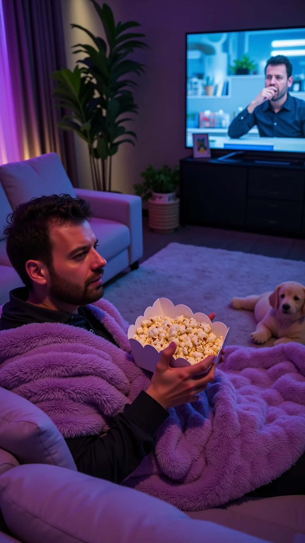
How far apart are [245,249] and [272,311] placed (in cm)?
151

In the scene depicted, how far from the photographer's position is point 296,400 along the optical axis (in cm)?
134

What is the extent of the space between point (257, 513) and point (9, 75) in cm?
414

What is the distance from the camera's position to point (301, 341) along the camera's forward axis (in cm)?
241

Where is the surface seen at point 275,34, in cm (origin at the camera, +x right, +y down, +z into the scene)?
(103, -198, 389)

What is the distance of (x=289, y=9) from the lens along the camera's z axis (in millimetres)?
3887

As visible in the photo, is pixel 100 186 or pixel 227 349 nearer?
pixel 227 349

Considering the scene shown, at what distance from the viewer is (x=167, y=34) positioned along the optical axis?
4434mm

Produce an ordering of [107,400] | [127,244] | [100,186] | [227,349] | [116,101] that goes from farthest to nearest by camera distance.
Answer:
[100,186] → [116,101] → [127,244] → [227,349] → [107,400]

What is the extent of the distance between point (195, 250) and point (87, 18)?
2772 mm

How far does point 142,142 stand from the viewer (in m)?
4.93

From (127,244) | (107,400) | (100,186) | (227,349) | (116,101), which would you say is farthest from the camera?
(100,186)

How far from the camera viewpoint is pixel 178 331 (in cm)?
128

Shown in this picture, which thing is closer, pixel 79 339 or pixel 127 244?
pixel 79 339

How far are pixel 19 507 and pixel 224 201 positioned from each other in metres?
3.87

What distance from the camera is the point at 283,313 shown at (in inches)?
92.7

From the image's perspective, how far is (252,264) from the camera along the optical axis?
11.9ft

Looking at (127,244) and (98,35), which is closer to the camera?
(127,244)

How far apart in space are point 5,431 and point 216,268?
288 centimetres

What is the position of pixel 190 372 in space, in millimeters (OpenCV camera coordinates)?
(87, 231, 1072)

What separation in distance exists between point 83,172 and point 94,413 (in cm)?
460

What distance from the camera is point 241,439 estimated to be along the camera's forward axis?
114 centimetres

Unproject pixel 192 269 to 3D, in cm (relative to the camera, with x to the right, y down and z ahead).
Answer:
(31, -1, 356)
